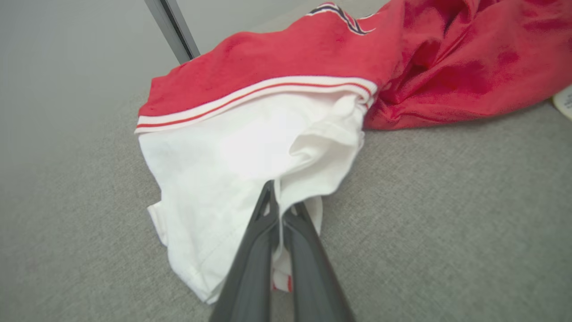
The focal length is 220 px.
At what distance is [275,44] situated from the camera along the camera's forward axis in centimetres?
15.4

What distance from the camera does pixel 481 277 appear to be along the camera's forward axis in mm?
104

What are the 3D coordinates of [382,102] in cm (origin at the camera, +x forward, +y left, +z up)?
(15.7, -6.9, 4.9)

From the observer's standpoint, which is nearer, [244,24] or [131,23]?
[131,23]

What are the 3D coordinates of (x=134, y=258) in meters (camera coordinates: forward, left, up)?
(0.132, 0.094, -0.054)

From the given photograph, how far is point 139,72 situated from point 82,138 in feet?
1.304

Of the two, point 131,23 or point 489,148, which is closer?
point 489,148

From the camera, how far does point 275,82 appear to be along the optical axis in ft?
0.450

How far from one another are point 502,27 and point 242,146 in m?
0.204

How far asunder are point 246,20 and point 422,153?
663 millimetres

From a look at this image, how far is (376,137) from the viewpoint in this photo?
0.154m

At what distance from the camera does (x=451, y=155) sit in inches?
5.50

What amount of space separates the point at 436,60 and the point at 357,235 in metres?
0.141

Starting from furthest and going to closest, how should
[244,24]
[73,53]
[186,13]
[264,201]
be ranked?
[244,24]
[186,13]
[73,53]
[264,201]

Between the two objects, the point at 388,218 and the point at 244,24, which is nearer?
the point at 388,218

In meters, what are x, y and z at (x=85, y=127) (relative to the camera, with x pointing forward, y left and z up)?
(0.261, 0.248, 0.053)

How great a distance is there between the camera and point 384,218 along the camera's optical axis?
0.124 metres

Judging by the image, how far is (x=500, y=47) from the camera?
149 mm

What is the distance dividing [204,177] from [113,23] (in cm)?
57.5

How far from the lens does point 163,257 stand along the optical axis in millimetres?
129

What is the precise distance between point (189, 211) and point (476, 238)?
0.518 feet

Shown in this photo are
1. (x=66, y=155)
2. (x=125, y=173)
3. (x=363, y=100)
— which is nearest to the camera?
(x=363, y=100)

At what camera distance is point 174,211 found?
0.432 feet
